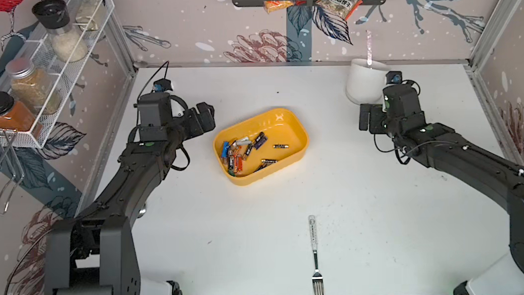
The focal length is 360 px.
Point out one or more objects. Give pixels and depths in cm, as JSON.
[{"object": "white wire spice rack", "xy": [34, 85], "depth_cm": 65.6}, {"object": "black lid spice jar", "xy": [69, 45], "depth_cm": 78.2}, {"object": "orange spice jar", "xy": [2, 111], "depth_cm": 59.8}, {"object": "silver fork", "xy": [317, 281], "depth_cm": 80.1}, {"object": "silver lid spice jar", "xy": [30, 84], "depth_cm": 65.1}]
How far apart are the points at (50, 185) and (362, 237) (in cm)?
75.9
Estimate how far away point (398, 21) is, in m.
1.18
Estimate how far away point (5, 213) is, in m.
0.64
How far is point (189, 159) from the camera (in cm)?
78.6
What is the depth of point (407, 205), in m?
0.91
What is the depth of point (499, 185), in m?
0.51
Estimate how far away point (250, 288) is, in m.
0.80
